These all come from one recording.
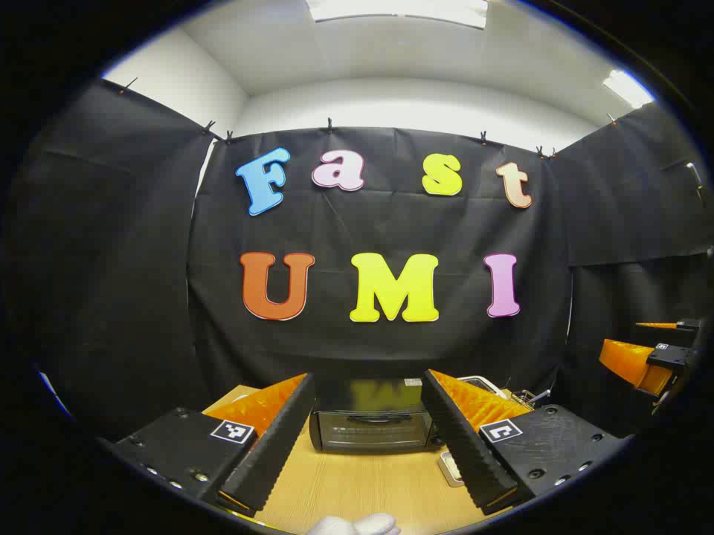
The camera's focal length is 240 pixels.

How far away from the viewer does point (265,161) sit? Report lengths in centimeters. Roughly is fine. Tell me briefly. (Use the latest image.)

Point (265,161) has a depth from the camera of 92 cm.

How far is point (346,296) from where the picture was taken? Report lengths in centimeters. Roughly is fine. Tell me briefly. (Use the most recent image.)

The range from the camera to point (346,296) is 87 cm.

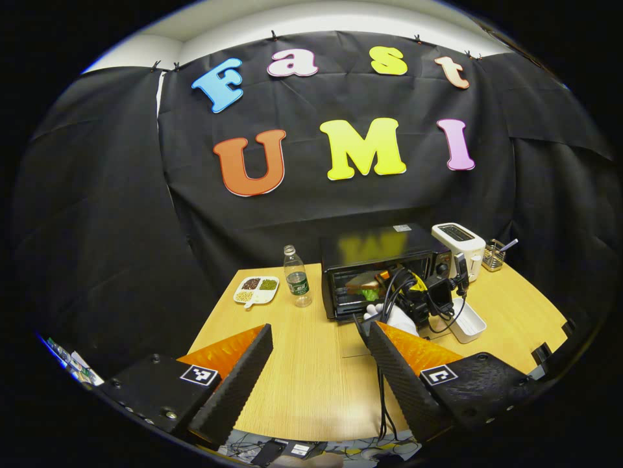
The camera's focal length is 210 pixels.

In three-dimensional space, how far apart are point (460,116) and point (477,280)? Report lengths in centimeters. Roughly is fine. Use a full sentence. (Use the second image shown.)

The vector from point (460,116) to point (477,280) has a length of 82 cm.

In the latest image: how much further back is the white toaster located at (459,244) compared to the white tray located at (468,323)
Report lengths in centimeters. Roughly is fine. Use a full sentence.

The depth gap between the white tray located at (468,323) and the farther white toaster located at (459,244) is 13 cm.

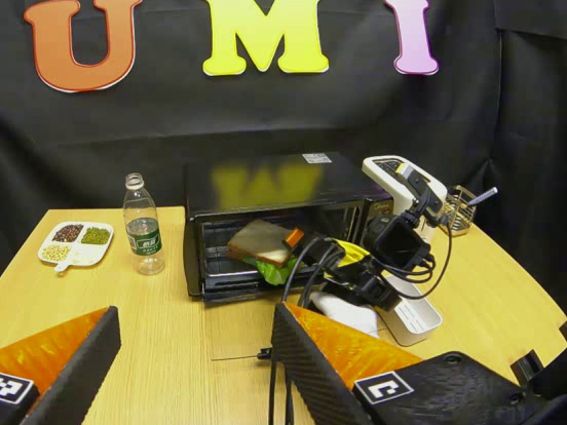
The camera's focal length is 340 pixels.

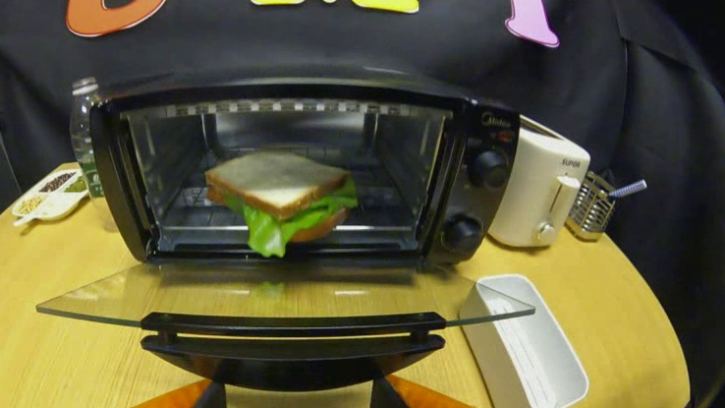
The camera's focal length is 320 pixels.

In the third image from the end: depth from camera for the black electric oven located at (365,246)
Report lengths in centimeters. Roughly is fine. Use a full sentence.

The z-distance from the camera to the black electric oven located at (365,246) is 51 cm.

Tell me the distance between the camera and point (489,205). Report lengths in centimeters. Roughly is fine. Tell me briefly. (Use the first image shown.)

The camera is separated from point (489,205) by 87 cm.

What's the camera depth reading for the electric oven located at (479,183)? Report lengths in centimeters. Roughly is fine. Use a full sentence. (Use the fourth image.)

The electric oven located at (479,183) has a depth from the camera of 23 cm.

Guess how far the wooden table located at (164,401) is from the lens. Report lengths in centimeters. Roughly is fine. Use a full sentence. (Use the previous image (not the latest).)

Along the camera's viewing axis, the wooden table located at (164,401) is 34 cm out.

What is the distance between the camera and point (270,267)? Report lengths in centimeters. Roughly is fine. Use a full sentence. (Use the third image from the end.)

Seen from the camera, point (270,267) lies at a depth of 91 cm.

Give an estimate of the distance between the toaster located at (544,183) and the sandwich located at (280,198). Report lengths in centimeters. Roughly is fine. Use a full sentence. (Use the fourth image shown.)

In the real scene, the toaster located at (544,183) and the sandwich located at (280,198) are separated by 27 cm, point to point.

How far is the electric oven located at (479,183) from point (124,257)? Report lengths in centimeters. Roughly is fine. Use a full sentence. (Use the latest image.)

The real-world distance between the electric oven located at (479,183) and point (124,257) is approximately 35 cm.

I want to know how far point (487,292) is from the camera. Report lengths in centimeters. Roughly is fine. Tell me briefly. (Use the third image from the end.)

Looking through the camera, point (487,292) is about 44 cm away.

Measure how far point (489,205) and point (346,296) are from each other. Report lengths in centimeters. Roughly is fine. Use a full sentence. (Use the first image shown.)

The vector from point (489,205) to point (346,296) has a length of 74 cm.

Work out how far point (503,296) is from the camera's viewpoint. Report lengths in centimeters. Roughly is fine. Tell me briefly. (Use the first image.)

The z-distance from the camera to point (503,296) is 82 cm.

